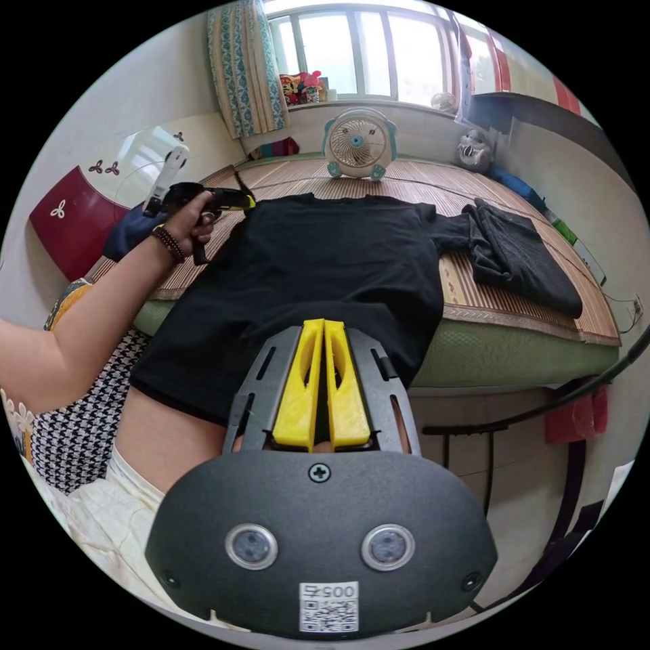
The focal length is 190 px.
1. The spot at pixel (257, 168): less than 270 centimeters from camera? Reply YES or NO.
YES
2. Range to the spot at pixel (235, 243) (centimeters)? Reply in plain English.
I'd estimate 42.1 centimeters.
3. The spot at pixel (449, 349) is how far from the spot at pixel (257, 168) (centimeters)? Reply in plain English.
approx 183.4 centimeters
4. depth check: the spot at pixel (449, 349) beyond the spot at pixel (449, 426)? Reply YES or NO.
NO
5. Is the spot at pixel (462, 431) nearer to the camera than the spot at pixel (388, 286), or the other way round? Reply in plain English.
It looks like the spot at pixel (388, 286) is nearer.
6. Camera-to-spot at pixel (275, 202) range (centimeters)? Reply in plain English.
53.9 centimeters or so.
7. I want to know how far the spot at pixel (462, 431) is from the spot at pixel (388, 286). Report lengths in centimeters. Reply in plain English.
Just about 75.2 centimeters.
